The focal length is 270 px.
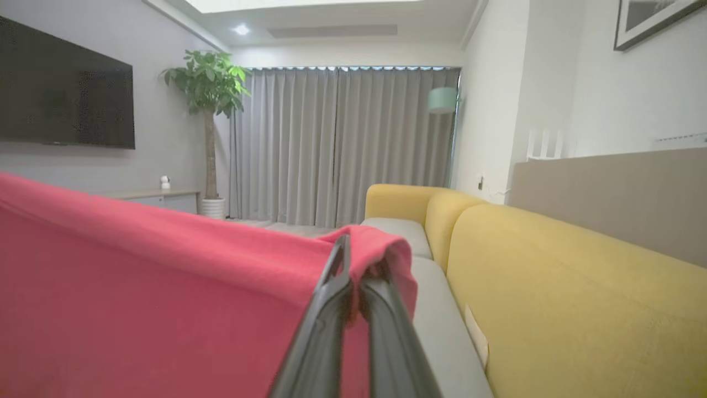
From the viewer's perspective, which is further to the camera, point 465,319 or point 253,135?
point 253,135

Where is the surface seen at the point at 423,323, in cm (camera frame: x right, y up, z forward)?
(20.3, -30.1, 79.3)

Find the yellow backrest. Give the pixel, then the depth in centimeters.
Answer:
[553,287], 49.1 centimeters

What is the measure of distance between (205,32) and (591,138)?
153.50 inches

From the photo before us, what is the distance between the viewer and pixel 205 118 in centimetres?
307.0

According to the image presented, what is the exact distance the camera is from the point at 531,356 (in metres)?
0.50

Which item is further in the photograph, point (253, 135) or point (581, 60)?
point (253, 135)

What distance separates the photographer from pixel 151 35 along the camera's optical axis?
8.086 feet

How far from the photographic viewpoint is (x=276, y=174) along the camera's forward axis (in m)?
3.80

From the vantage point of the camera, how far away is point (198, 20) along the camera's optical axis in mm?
3033

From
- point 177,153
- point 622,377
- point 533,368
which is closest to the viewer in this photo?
point 622,377

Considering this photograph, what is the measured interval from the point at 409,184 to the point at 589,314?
3229 mm

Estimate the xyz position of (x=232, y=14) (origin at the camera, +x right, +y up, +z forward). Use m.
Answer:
(-1.328, 2.248, 2.894)

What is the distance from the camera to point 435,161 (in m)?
3.44

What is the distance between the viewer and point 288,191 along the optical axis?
3.79 m

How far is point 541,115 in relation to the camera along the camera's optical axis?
1.43 meters

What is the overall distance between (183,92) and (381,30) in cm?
230.8

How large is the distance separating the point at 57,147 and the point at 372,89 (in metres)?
3.03
